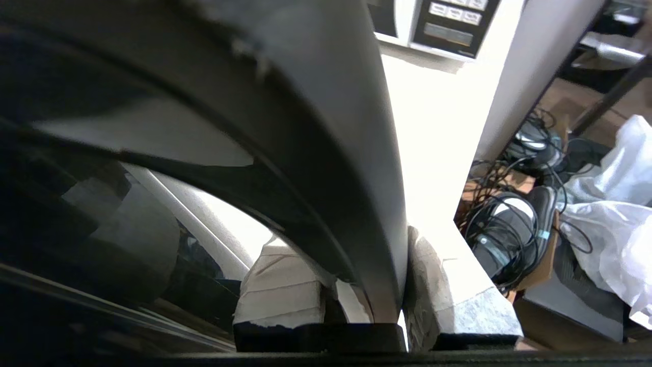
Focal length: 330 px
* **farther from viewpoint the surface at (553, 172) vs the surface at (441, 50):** the surface at (553, 172)
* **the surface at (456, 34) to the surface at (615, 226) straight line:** 70.2 centimeters
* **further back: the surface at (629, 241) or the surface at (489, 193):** the surface at (489, 193)
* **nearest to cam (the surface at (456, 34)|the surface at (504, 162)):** the surface at (456, 34)
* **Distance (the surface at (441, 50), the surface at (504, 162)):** 76.4 centimeters
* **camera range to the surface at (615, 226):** 81.3 centimeters
